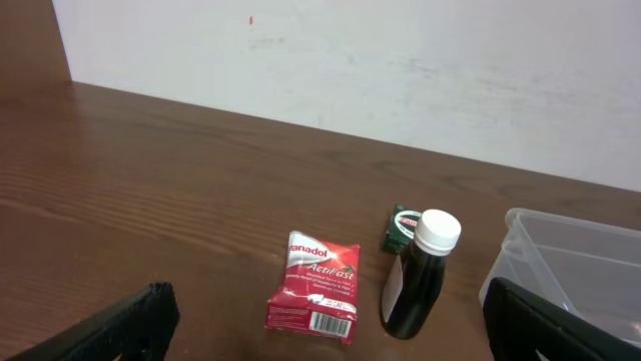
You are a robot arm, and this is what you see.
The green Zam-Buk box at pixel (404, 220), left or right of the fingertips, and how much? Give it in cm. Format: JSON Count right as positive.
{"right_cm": 9.2}
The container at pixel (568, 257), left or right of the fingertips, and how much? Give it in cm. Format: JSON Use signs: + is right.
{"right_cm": 21.6}
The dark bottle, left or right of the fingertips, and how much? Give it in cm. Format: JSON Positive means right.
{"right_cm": 6.8}
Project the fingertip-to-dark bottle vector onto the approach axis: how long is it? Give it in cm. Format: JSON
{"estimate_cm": 11.3}
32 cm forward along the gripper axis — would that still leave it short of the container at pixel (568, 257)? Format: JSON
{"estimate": false}
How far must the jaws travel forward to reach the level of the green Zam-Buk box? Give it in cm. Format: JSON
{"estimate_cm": 24.4}
